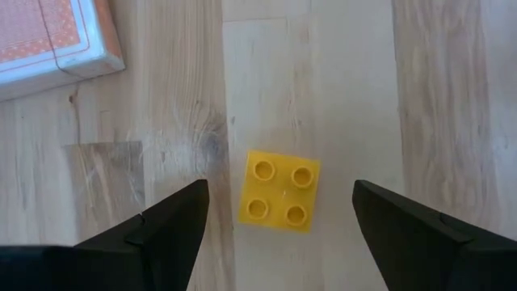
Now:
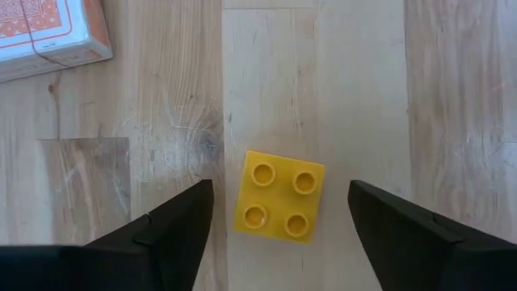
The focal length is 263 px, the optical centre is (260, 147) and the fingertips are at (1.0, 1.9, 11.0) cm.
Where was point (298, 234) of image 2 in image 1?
[297, 224]
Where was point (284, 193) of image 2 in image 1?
[283, 187]
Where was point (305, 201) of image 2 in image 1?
[303, 194]
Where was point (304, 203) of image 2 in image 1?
[301, 195]
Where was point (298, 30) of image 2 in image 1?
[294, 37]
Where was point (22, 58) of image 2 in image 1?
[46, 73]
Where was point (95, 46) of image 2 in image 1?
[110, 59]
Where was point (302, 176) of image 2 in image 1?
[299, 171]
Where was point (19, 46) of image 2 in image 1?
[44, 62]
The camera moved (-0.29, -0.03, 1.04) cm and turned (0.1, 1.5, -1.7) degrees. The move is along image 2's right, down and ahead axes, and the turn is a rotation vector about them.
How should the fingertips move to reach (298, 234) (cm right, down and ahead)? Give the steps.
In image 1: (297, 224)
Lens distortion: small
With the camera's turn undone = (297, 224) rotated by (-0.1, -1.5, 1.7) degrees = (288, 225)
Disparity in x = 288 - 298 = -10 px
Pixels from centre = 288 - 260 = 28 px
Depth = (focal length · move right - pixels from centre · move ahead) / disparity = (263 · (-0.29) - 28 · 1.04) / (-10) = (-76.27 - 29.12) / (-10) = -105.39 / (-10) = 10.5 cm
Right of the camera = (x - centre x) · depth / focal length = (298 - 260) · 10.5 / 263 = 1.5 cm
Down from the camera = (y - centre y) · depth / focal length = (234 - 147) · 10.5 / 263 = 3.5 cm
From the fingertips = (right, down, depth) - fingertips = (1.5, 3.5, 10.5) - (1.0, 1.9, 11.0) = (0.5, 1.6, -0.5) cm
Between the fingers? maybe
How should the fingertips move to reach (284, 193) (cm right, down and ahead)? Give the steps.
In image 1: (283, 187)
Lens distortion: small
With the camera's turn undone = (283, 187) rotated by (-0.1, -1.5, 1.7) degrees = (275, 188)
Disparity in x = 275 - 284 = -9 px, too small to triangulate
Depth ≈ 10.1 cm
Right of the camera = (x - centre x) · depth / focal length = (284 - 260) · 10.1 / 263 = 0.9 cm
Down from the camera = (y - centre y) · depth / focal length = (193 - 147) · 10.1 / 263 = 1.8 cm
From the fingertips = (right, down, depth) - fingertips = (0.9, 1.8, 10.1) - (1.0, 1.9, 11.0) = (-0.1, -0.1, -0.9) cm
Between the fingers? yes
